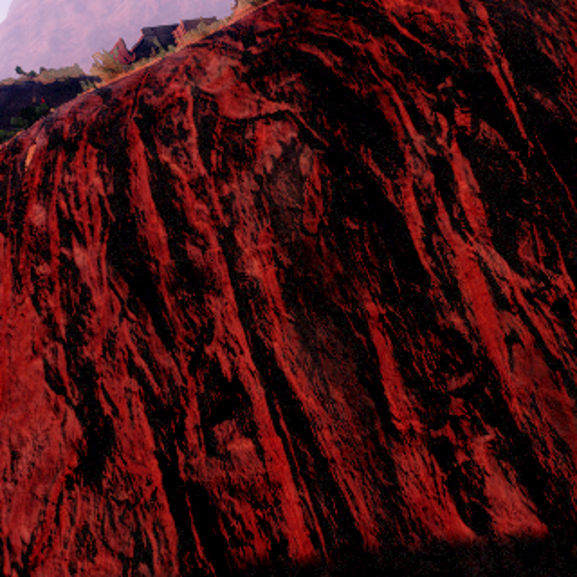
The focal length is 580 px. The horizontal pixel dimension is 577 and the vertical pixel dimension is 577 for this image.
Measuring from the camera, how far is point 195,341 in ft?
10.7

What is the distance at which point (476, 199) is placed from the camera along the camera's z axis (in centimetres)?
277

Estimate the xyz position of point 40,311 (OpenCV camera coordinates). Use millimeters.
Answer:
(-1516, 119, 3776)

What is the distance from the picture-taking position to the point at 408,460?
111 inches

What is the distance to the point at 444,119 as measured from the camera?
9.56 ft

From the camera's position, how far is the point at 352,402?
292cm

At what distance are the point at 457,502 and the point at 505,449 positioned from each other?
0.33 m

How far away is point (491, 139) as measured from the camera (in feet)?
9.06

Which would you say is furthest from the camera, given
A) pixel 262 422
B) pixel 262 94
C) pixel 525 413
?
pixel 262 94

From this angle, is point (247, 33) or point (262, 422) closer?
point (262, 422)

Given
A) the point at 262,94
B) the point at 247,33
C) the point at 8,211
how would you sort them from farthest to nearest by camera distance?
1. the point at 8,211
2. the point at 247,33
3. the point at 262,94

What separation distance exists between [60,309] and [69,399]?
0.55m

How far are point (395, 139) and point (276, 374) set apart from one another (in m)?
1.38

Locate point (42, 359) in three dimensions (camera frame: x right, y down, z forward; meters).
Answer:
(-1.46, 0.41, 3.69)

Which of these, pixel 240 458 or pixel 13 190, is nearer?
pixel 240 458

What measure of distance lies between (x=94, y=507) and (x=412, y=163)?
2467 millimetres

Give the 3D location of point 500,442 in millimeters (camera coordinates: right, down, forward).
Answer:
(950, 678, 2577)

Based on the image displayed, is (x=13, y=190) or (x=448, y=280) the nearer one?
(x=448, y=280)

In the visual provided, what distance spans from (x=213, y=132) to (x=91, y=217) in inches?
36.7

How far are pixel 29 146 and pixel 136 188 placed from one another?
4.83ft

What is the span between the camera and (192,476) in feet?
10.2

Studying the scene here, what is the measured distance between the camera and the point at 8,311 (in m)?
3.91

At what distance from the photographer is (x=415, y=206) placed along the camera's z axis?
290 centimetres
